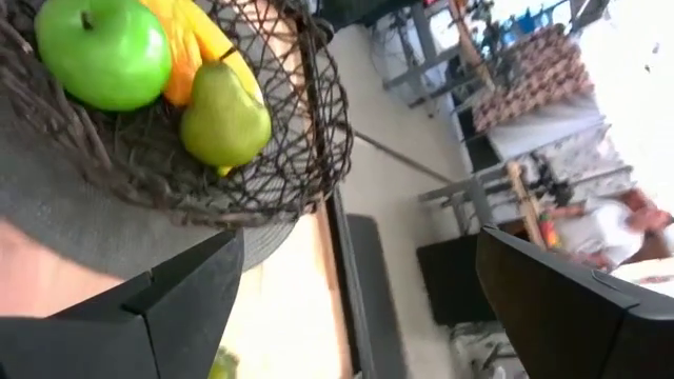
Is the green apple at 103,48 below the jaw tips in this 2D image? No.
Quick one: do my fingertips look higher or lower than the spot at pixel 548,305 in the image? The fingertips are higher in the image.
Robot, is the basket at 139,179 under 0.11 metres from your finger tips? No
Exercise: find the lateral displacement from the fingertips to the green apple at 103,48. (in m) For the green apple at 103,48: 0.161 metres left.
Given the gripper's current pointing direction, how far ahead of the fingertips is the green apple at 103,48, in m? Roughly 0.143 metres.
